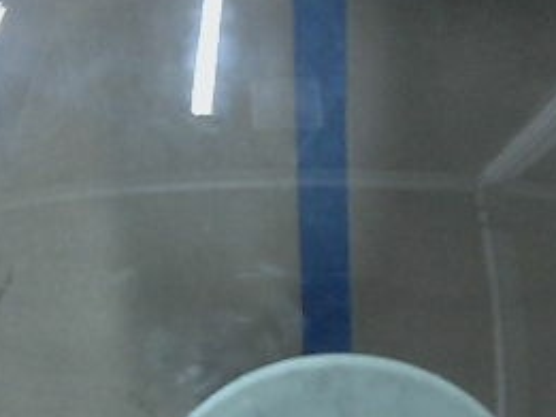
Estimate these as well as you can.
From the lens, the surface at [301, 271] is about 20.1 centimetres away.
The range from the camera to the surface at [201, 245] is 20.0 centimetres.
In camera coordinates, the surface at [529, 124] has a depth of 19.9 centimetres.
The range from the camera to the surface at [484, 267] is 20.1 centimetres.
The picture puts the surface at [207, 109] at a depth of 19.9 centimetres.
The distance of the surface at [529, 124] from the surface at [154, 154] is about 7.4 centimetres.
